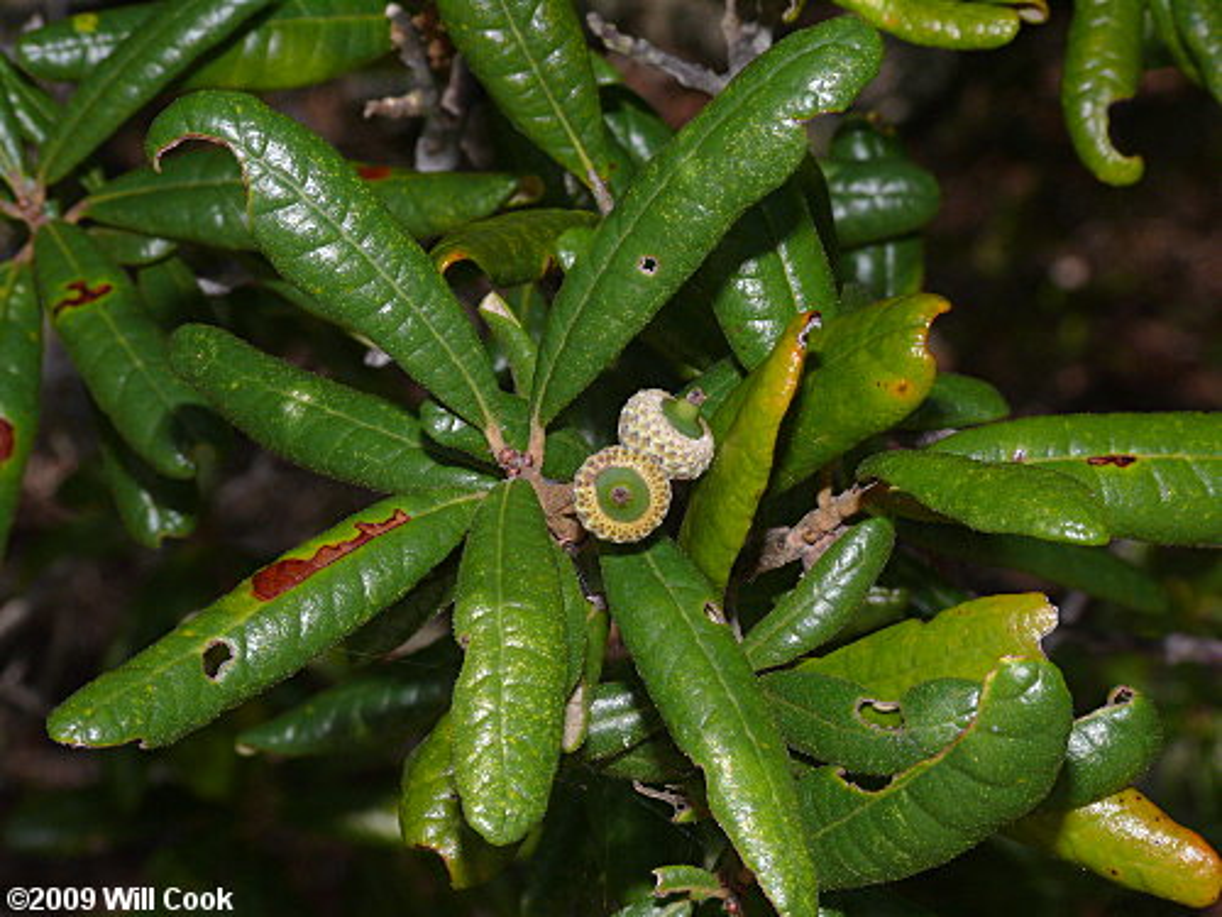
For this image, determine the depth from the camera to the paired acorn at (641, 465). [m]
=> 0.245 m
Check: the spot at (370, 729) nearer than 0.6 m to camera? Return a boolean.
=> true
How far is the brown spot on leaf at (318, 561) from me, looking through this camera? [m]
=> 0.250 m
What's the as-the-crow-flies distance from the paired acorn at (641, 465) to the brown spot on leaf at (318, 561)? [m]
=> 0.041 m
